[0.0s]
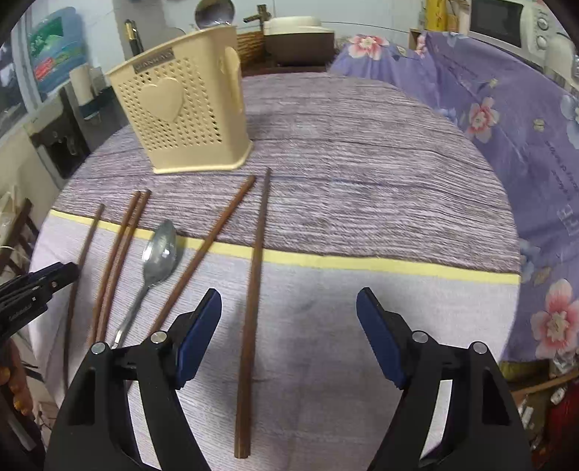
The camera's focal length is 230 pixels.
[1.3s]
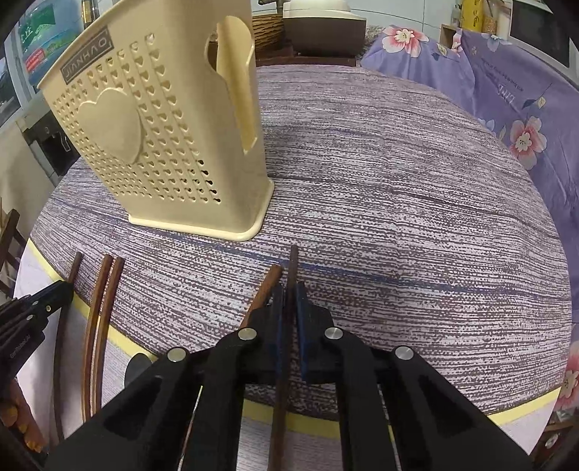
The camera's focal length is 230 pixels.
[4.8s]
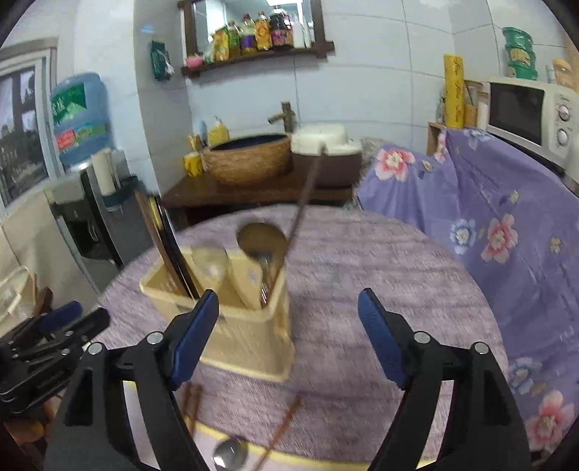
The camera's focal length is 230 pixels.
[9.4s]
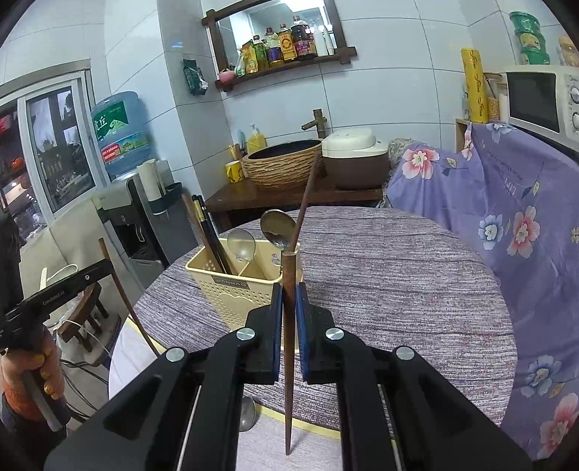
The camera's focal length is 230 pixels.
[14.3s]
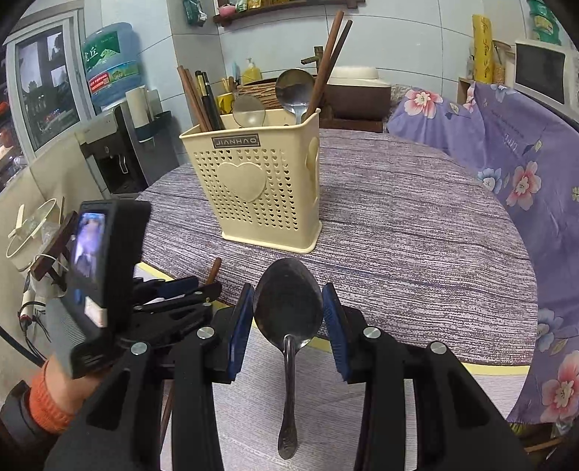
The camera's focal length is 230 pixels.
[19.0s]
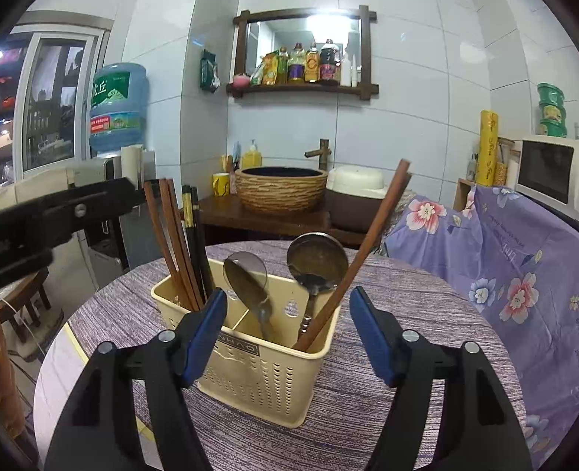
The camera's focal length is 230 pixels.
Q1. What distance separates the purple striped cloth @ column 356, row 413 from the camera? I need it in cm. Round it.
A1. 19 cm.

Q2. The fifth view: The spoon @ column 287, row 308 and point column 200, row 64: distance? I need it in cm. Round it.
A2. Around 119 cm, point to point.

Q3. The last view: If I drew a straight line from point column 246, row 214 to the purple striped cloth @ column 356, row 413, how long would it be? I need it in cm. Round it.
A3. Approximately 73 cm.

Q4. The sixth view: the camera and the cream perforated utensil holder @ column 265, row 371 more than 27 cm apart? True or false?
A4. false

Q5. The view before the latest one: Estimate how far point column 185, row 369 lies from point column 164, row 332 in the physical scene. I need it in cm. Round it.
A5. I get 8 cm.

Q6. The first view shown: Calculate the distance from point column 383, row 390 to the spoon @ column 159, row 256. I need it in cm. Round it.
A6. 18 cm

